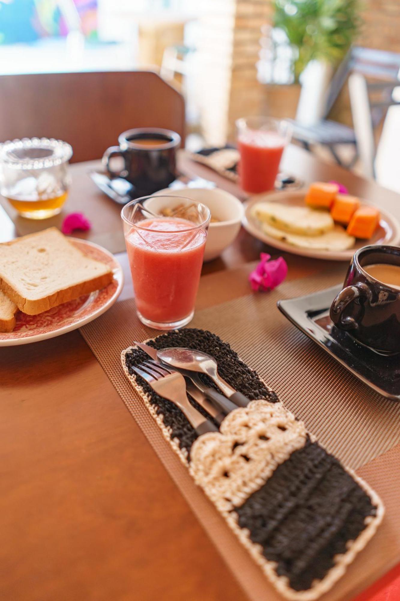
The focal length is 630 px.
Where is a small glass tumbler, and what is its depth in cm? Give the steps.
Pixel: (165, 256)
Edge pixels: (165, 196), (165, 328)
Size in the image = 328 − 196 = 132 px
Real size ≈ 10.3 cm
Depth = focal length × real size / size in the image = 630 × 10.3 / 132 = 49.2 cm
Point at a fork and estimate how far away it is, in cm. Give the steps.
Pixel: (174, 393)
Edge pixels: (143, 361), (212, 431)
Size in the image = √((212 − 143)² + (431 − 361)²) = 98 px
Real size ≈ 6.7 cm
Depth = focal length × real size / size in the image = 630 × 6.7 / 98 = 43.1 cm
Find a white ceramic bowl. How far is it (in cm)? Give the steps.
Pixel: (217, 210)
Edge pixels: (166, 188), (236, 234)
Size in the image = √((236 − 166)² + (234 − 188)²) = 84 px
Real size ≈ 8.1 cm
Depth = focal length × real size / size in the image = 630 × 8.1 / 84 = 60.8 cm
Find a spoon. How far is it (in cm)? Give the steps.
Pixel: (202, 367)
Edge pixels: (161, 349), (249, 401)
Size in the image = √((249 − 161)² + (401 − 349)²) = 102 px
Real size ≈ 7.2 cm
Depth = focal length × real size / size in the image = 630 × 7.2 / 102 = 44.5 cm
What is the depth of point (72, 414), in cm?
42.3
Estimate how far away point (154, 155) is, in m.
0.670
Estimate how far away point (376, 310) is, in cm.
45.1
